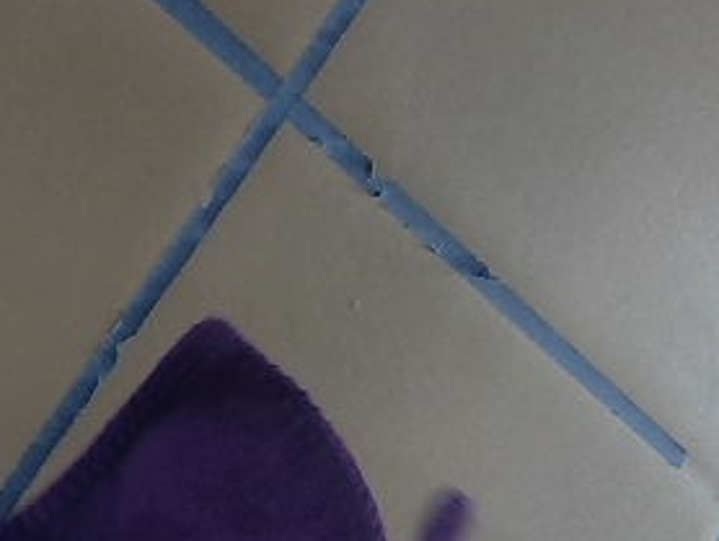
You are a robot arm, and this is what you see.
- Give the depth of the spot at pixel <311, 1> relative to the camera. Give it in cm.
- 41.2 centimeters
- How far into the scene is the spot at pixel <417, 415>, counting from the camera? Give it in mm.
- 506 millimeters
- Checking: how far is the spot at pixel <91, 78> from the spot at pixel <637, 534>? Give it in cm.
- 39.1 centimeters
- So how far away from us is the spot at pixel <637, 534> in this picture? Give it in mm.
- 627 millimeters
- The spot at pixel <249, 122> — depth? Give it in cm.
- 41.2 centimeters
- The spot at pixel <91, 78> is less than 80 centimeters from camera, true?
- yes
